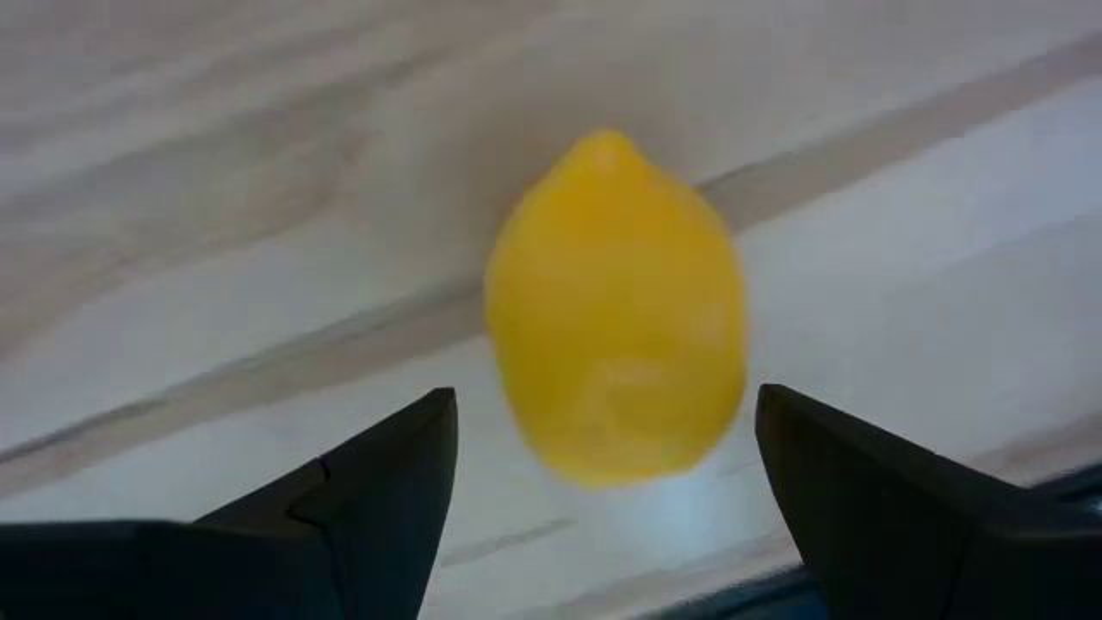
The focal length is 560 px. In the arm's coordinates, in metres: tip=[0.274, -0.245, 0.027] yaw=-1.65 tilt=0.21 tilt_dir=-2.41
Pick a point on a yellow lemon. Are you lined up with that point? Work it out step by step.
Yellow lemon: at (613, 276)
Spot straight below the gripper: (607, 412)
Offset right in the picture ≈ 0.000 m
Offset up in the picture ≈ 0.030 m
Picture right, in the arm's axes = (cos(yaw), sin(yaw)) = (cos(-1.65), sin(-1.65)) = (-0.079, -0.997)
Picture up, in the arm's axes = (-sin(yaw), cos(yaw)) = (0.997, -0.079)
Move = offset right × picture right + offset up × picture up = 0.000 × (-0.079, -0.997) + 0.030 × (0.997, -0.079) = (0.030, -0.002) m
Target = tip + move = (0.274, -0.245) + (0.030, -0.002) = (0.304, -0.247) m
Distance to move = √(0.030² + (-0.002)²) = 0.030 m
Lined up (within 0.02 m)? 0.030 ≥ 0.02, so no
